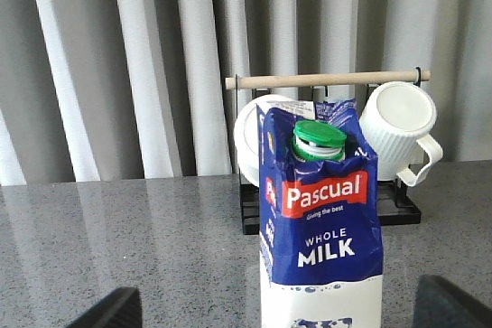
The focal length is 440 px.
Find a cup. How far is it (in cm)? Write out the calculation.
Location: (398, 117)
Edge pixels: (387, 83), (419, 182)
Apparent size = sqrt((419 - 387)^2 + (182 - 83)^2) = 104 px
True size ≈ 12.0 cm
Distance = focal length * true size / apparent size = 440 * 12.0 / 104 = 50.8 cm
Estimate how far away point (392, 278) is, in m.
0.450
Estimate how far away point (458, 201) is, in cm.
61.1
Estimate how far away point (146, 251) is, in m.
0.507
